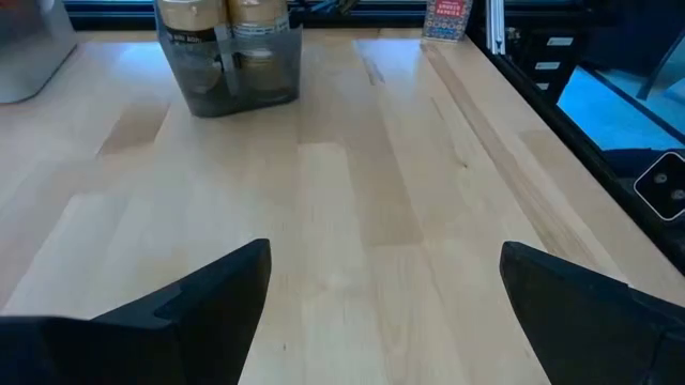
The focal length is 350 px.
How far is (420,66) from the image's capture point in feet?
1.567

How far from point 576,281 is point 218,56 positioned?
348 millimetres

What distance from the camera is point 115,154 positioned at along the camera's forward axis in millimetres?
328

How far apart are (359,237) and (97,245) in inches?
7.69

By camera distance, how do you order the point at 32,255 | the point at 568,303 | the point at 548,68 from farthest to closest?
the point at 548,68
the point at 32,255
the point at 568,303

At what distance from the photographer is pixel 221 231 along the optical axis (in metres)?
0.269

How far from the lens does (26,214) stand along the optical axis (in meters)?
0.273

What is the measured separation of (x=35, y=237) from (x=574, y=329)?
33.7 centimetres

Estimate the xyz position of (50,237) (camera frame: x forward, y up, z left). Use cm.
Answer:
(25.8, -3.1, 22.2)

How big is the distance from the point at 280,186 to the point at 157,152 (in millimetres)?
131

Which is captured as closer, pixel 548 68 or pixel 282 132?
pixel 282 132

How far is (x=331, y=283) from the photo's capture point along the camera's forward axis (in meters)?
0.241

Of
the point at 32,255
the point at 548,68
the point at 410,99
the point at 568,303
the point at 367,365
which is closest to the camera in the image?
the point at 568,303

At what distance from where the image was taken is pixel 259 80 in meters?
0.368

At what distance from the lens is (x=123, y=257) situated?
0.817 feet

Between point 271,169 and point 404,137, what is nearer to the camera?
point 271,169

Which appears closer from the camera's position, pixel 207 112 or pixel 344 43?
pixel 207 112

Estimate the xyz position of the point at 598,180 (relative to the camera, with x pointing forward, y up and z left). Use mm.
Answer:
(330, 16, -244)

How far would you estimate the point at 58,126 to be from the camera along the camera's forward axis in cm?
35.5

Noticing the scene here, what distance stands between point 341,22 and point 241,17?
0.935 feet

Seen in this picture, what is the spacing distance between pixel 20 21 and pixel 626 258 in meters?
0.640

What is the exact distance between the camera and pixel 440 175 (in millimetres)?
323

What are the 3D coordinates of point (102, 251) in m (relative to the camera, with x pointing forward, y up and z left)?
(0.252, -0.041, 0.179)
